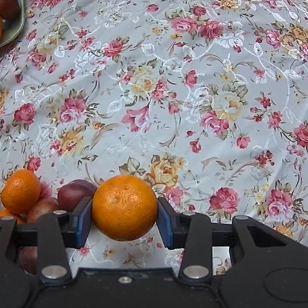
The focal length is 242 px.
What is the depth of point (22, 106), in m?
0.232
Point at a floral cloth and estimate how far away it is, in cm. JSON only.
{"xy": [185, 92], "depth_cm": 21.6}
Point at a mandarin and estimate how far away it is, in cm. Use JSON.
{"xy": [124, 212], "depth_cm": 10.9}
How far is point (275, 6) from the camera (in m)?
0.226
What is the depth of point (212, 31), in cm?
22.6
